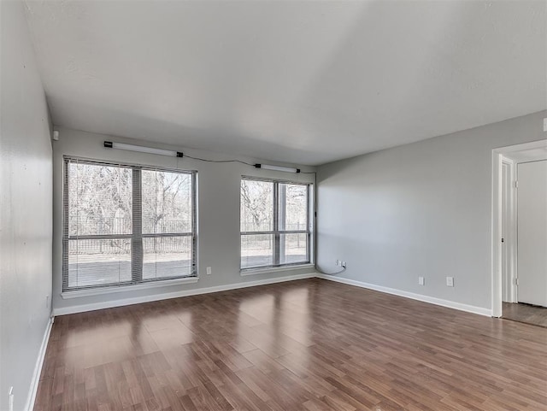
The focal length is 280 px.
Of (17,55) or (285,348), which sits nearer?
(17,55)

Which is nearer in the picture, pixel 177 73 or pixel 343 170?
pixel 177 73

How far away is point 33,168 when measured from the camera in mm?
2090

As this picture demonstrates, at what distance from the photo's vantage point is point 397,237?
15.5ft

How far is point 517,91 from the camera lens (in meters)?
2.72

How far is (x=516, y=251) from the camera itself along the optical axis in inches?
170

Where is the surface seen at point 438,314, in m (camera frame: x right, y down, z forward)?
(2.15, 1.43, 3.71)

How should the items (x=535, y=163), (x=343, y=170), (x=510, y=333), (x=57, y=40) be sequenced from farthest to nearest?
1. (x=343, y=170)
2. (x=535, y=163)
3. (x=510, y=333)
4. (x=57, y=40)

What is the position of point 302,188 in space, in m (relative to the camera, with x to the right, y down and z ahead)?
(0.64, -0.38, 6.35)

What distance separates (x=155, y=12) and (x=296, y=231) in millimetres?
4983

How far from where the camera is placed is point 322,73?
240cm

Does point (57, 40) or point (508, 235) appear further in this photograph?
point (508, 235)

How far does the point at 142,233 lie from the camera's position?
4320mm

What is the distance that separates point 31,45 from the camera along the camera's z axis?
6.39 ft

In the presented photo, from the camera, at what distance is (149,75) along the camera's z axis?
2.42 m

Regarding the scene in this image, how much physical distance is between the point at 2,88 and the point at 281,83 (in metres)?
1.93

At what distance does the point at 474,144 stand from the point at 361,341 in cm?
300

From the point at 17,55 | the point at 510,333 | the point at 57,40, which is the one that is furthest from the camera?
the point at 510,333

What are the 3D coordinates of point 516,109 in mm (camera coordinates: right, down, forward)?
(2741, -1079, 3197)

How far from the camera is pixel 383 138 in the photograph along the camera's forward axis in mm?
4332

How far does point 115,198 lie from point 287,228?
3301mm

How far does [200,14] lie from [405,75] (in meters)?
1.73

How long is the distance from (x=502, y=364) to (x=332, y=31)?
3.01 m
